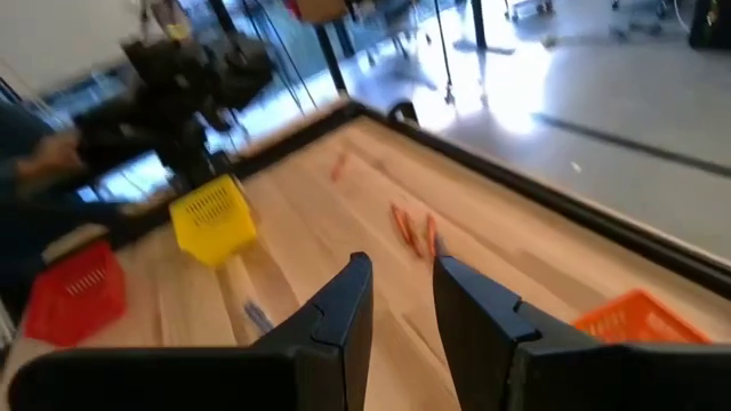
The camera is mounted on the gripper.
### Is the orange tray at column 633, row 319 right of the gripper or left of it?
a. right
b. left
a.

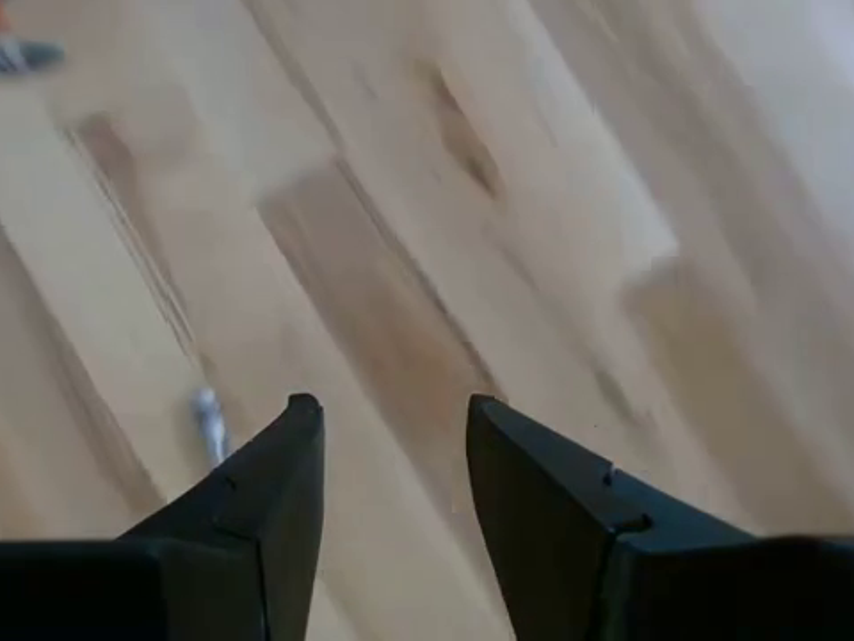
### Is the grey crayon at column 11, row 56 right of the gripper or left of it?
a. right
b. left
b.

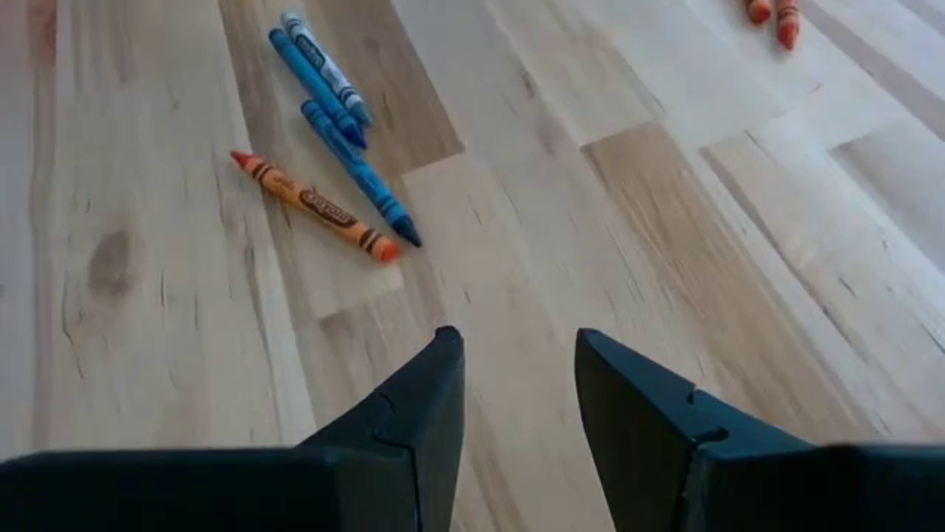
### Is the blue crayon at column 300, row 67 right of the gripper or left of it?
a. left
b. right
a.

